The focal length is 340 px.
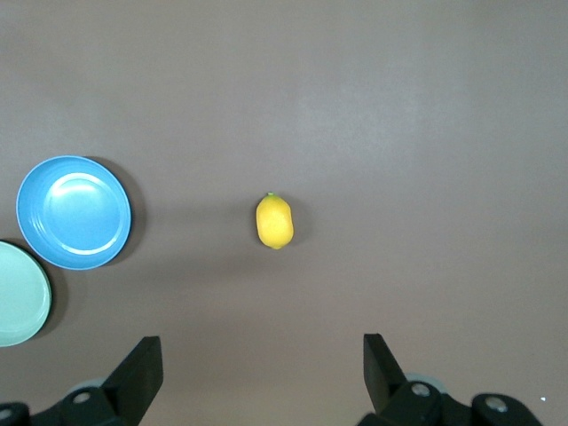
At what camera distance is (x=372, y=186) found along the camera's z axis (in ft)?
1.912

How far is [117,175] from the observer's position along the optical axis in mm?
594

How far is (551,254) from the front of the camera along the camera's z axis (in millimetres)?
590

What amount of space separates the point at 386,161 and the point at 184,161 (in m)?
0.343

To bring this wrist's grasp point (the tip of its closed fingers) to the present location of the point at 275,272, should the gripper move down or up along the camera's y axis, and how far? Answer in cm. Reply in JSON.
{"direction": "down", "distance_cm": 4.3}

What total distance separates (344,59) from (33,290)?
68.1 cm

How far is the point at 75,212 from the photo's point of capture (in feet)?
1.959

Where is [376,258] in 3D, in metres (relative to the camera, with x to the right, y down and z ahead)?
(0.159, 0.078, 0.601)

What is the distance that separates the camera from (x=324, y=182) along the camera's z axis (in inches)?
23.00

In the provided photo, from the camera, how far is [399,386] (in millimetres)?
112

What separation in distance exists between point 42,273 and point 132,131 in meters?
0.303

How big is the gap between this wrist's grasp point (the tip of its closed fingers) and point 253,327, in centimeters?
49.1

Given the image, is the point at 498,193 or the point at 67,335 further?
the point at 67,335

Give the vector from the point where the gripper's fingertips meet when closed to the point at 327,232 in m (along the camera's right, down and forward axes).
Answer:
(0.082, -0.028, 0.434)

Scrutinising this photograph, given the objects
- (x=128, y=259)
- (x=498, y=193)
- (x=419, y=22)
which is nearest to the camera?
(x=419, y=22)

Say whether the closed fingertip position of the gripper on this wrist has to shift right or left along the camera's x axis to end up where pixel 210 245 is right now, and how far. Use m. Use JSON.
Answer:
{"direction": "left", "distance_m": 0.122}

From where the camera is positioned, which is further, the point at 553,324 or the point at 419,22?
the point at 553,324

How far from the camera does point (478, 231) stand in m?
0.588

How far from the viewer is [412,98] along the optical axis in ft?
1.831

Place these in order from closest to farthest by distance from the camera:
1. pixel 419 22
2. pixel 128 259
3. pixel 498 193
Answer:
pixel 419 22
pixel 498 193
pixel 128 259

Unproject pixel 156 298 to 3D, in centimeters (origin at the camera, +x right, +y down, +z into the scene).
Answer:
(-23.7, 15.4, 62.7)

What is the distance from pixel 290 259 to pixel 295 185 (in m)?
0.132

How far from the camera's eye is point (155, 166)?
1.934 ft

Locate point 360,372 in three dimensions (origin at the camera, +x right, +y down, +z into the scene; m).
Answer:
(0.139, 0.294, 0.636)

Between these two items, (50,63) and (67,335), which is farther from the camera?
(67,335)

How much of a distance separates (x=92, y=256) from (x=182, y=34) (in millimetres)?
408

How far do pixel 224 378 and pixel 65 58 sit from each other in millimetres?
629
